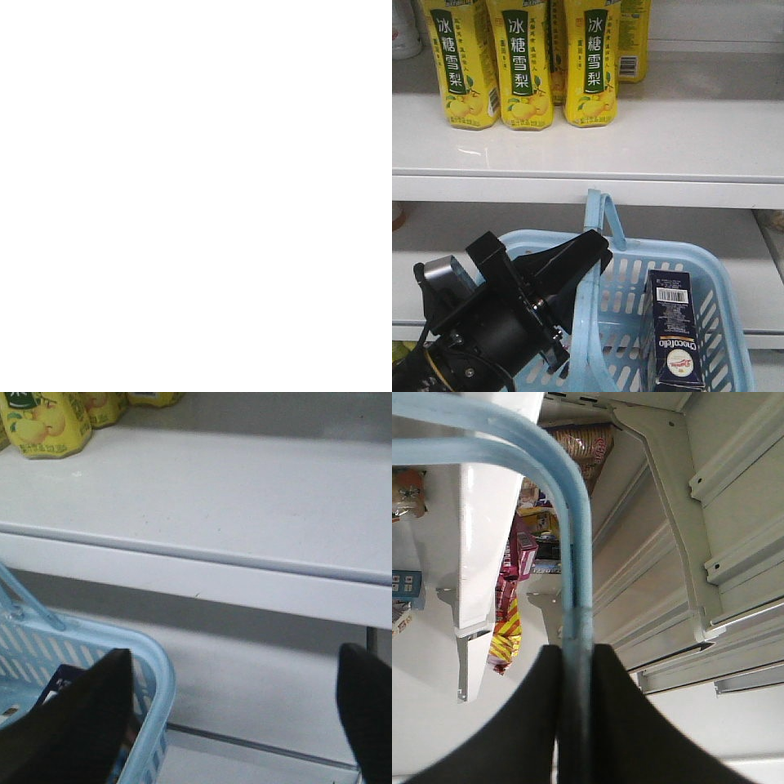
Q: Give the end-effector-frame move to the cookies at pixel <56, 681>, all three parts. (in inches) Roughly is fine. Write numbers in words.
A: Six inches left, then five inches down, then seven inches forward.
